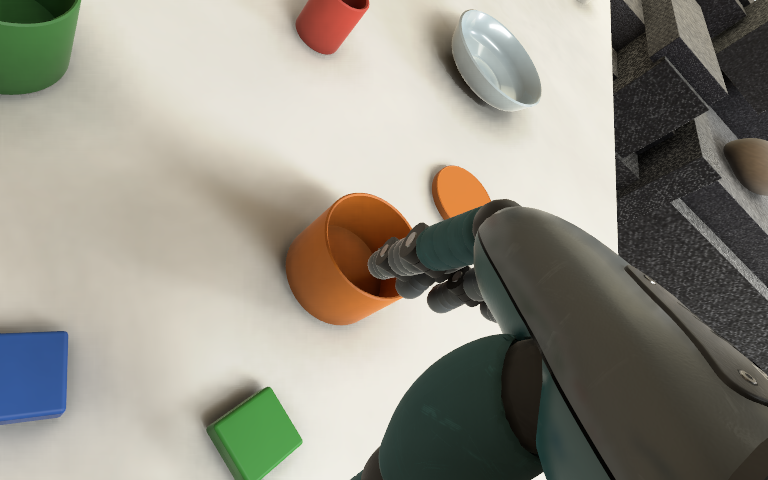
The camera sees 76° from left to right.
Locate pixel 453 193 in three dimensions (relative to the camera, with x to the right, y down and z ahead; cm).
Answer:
(5.9, -4.0, 41.9)

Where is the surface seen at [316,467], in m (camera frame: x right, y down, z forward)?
(-0.036, 0.121, 0.261)

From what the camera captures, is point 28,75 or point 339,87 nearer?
point 28,75

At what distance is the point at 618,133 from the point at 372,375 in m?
1.38

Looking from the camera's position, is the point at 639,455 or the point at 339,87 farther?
the point at 339,87

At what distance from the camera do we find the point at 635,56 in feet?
4.52

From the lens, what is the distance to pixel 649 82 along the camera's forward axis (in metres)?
1.30

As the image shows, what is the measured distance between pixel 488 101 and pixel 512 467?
1.504 feet

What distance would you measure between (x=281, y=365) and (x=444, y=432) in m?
0.19

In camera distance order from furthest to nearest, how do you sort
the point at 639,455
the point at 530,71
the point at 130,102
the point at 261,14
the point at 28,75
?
the point at 530,71, the point at 261,14, the point at 130,102, the point at 28,75, the point at 639,455

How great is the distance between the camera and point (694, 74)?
1.27 meters

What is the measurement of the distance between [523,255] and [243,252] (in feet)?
0.69

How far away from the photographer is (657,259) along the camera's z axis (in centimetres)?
176.0

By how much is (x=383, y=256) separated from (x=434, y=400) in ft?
0.35

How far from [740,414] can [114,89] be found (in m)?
0.32

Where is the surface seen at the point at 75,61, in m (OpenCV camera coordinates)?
(-0.173, -0.100, 0.275)

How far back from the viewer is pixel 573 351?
8.6 cm

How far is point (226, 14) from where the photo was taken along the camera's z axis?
0.36 metres

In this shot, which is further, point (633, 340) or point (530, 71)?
point (530, 71)

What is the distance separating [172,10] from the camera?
0.33m

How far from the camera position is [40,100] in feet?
0.84

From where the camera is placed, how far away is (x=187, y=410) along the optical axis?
0.773ft

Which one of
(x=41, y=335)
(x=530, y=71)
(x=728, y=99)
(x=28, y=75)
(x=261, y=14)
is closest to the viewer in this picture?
(x=41, y=335)
